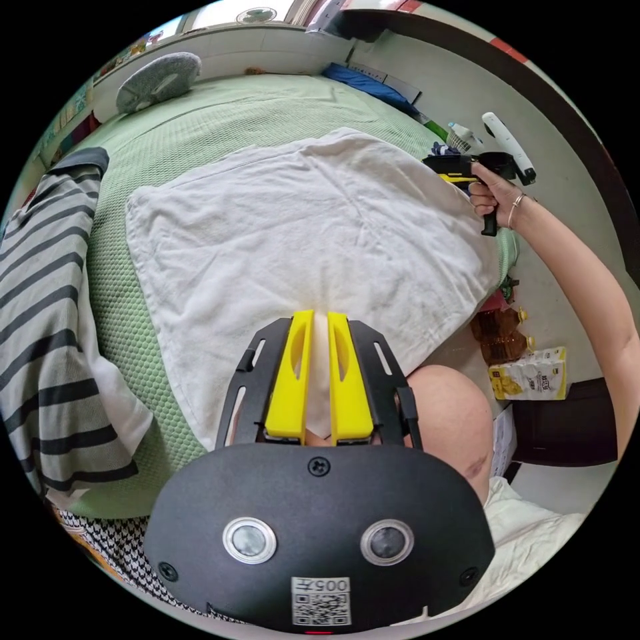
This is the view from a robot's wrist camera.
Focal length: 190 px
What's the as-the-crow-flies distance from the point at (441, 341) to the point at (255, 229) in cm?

30.6 cm

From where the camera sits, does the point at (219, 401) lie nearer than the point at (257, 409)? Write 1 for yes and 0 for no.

0

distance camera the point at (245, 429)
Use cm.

6.0 cm

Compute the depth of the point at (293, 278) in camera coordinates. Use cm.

20.4 cm

